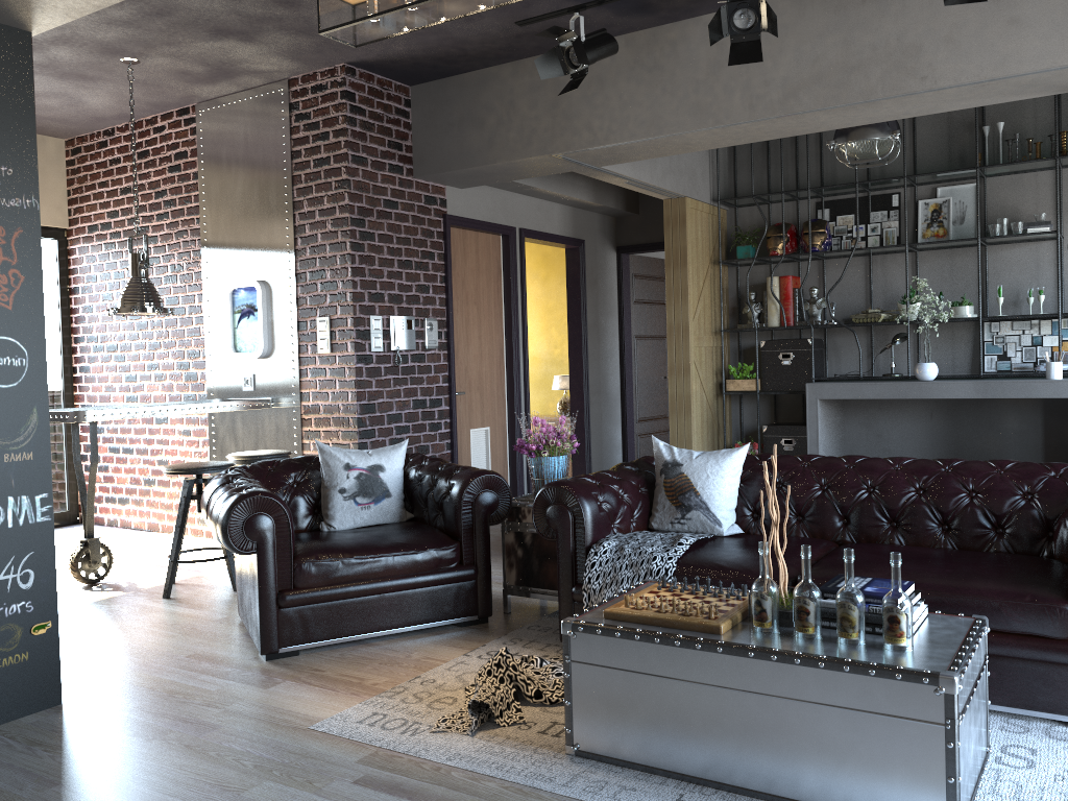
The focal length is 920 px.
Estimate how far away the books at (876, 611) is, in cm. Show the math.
Edges: (821, 613), (928, 613)
Real span ≈ 35.0 cm
Apparent span = 928 - 821 = 107 px
Distance from the camera = focal length * real span / apparent span = 920 * 35.0 / 107 = 300.9 cm
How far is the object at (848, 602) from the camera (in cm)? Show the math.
Edges: (850, 547), (850, 644)
Real span ≈ 29.3 cm
Apparent span = 644 - 547 = 97 px
Distance from the camera = focal length * real span / apparent span = 920 * 29.3 / 97 = 277.9 cm
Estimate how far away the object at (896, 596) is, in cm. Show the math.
Edges: (897, 551), (897, 647)
Real span ≈ 28.5 cm
Apparent span = 647 - 551 = 96 px
Distance from the camera = focal length * real span / apparent span = 920 * 28.5 / 96 = 273.1 cm
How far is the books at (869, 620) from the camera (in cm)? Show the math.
Edges: (821, 622), (928, 616)
Real span ≈ 35.0 cm
Apparent span = sqrt((928 - 821)^2 + (622 - 616)^2) = 107 px
Distance from the camera = focal length * real span / apparent span = 920 * 35.0 / 107 = 300.9 cm
